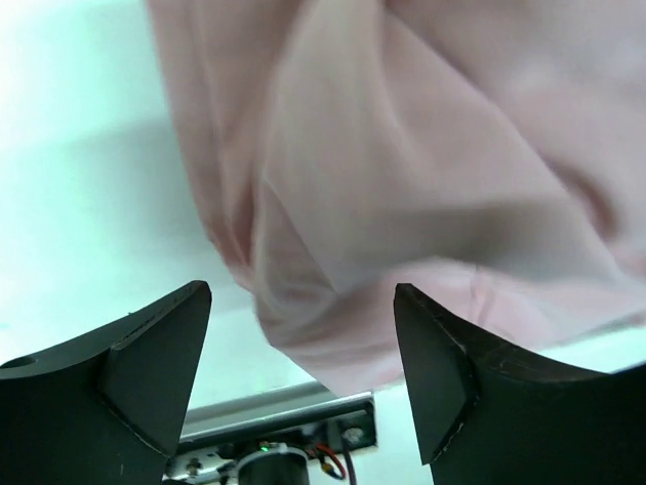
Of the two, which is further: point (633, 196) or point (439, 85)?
point (633, 196)

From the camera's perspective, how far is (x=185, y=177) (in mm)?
178

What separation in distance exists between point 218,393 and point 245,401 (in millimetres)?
26

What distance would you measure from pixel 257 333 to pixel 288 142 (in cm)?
15.7

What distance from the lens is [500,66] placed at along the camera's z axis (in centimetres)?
14.7

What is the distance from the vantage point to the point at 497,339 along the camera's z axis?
9.1 cm

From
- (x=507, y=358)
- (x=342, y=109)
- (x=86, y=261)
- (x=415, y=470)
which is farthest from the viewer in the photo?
(x=415, y=470)

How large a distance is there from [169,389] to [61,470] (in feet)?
0.142

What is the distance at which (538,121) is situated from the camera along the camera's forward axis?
6.26 inches

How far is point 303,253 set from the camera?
15.4cm

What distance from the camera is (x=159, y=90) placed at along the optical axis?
0.152 m

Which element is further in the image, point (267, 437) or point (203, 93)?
point (267, 437)

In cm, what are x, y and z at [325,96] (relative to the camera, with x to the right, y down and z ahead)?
(0.1, -4.8, 13.3)

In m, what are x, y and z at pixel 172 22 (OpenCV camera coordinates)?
(-0.051, -0.075, 0.134)

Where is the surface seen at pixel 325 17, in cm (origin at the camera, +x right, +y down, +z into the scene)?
(0.1, -7.2, 12.8)

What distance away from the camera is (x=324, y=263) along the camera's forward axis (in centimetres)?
15.2

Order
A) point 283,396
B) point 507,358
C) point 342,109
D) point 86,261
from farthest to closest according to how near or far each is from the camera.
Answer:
point 283,396, point 86,261, point 342,109, point 507,358

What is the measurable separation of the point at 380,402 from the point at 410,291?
251 mm

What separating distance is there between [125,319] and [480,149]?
129 millimetres

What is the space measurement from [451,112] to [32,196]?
6.94 inches

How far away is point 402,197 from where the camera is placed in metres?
0.139

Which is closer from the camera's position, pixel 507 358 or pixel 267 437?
pixel 507 358

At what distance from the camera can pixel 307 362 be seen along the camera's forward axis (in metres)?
0.186
